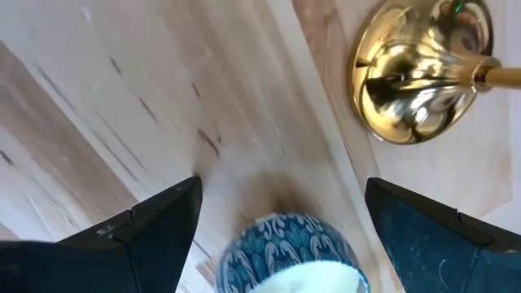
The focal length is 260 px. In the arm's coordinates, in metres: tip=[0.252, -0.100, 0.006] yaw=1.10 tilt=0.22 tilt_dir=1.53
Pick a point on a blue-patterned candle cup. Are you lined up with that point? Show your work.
Blue-patterned candle cup: pixel (291, 247)
Where the gripper would land: (281, 187)
Gap right in the picture ≈ -0.003 m
Gap up in the picture ≈ -0.013 m
Picture right, in the arm's axes = (cos(yaw), sin(yaw)) = (cos(1.10), sin(1.10)) = (0.454, 0.891)
Picture up, in the arm's axes = (-sin(yaw), cos(yaw)) = (-0.891, 0.454)
Move = gap right × picture right + gap up × picture up = -0.003 × (0.454, 0.891) + (-0.013) × (-0.891, 0.454) = (0.010, -0.009) m
New position = tip + move = (0.252, -0.100) + (0.010, -0.009) = (0.262, -0.109) m
Length of the move = √(0.010² + (-0.009)²) = 0.013 m
Lined up (within 0.02 m)? 0.013 < 0.02, so yes
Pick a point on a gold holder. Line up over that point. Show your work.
Gold holder: pixel (422, 67)
Where the gripper would land: (281, 187)
Gap right in the picture ≈ 0.051 m
Gap up in the picture ≈ 0.050 m
Picture right, in the arm's axes = (cos(yaw), sin(yaw)) = (cos(1.10), sin(1.10)) = (0.454, 0.891)
Picture up, in the arm's axes = (-sin(yaw), cos(yaw)) = (-0.891, 0.454)
Move = gap right × picture right + gap up × picture up = 0.051 × (0.454, 0.891) + 0.050 × (-0.891, 0.454) = (-0.021, 0.068) m
New position = tip + move = (0.252, -0.100) + (-0.021, 0.068) = (0.231, -0.032) m
Length of the move = √((-0.021)² + 0.068²) = 0.071 m
Lined up already (within 0.02 m)? 0.071 ≥ 0.02, so no
